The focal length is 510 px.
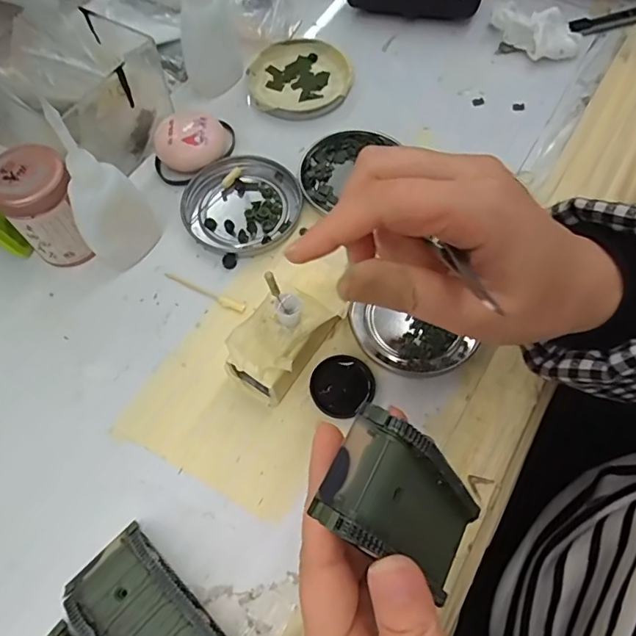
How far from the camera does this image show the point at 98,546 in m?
0.262

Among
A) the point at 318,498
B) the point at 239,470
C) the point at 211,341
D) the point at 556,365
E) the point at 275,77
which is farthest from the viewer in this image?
the point at 275,77

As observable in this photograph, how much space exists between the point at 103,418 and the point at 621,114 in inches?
16.27

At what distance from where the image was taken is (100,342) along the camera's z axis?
31.2 cm

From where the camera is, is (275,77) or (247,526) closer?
(247,526)

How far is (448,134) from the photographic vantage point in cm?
39.4

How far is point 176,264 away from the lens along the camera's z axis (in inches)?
13.20

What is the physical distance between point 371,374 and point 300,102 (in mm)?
227

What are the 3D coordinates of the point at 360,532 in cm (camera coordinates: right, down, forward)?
(1.4, 6.9, 16.5)

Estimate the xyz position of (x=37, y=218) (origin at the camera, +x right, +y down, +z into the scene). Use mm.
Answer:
(-160, -57, 293)

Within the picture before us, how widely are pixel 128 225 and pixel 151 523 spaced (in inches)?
6.87

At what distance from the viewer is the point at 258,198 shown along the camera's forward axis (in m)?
0.357

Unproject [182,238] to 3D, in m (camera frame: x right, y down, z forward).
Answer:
(-0.090, -0.053, 0.340)

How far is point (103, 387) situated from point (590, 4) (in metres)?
0.500

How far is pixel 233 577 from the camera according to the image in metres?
0.255

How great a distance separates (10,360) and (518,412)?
0.978 feet

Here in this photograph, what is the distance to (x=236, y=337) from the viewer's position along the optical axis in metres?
0.272

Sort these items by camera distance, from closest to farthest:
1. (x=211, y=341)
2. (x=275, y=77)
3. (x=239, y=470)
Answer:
(x=239, y=470), (x=211, y=341), (x=275, y=77)

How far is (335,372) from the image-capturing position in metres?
0.299

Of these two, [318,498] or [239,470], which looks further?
[239,470]

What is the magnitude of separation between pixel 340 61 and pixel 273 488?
1.062 feet

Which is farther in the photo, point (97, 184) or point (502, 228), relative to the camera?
point (97, 184)

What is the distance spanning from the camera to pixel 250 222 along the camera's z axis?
34.8cm
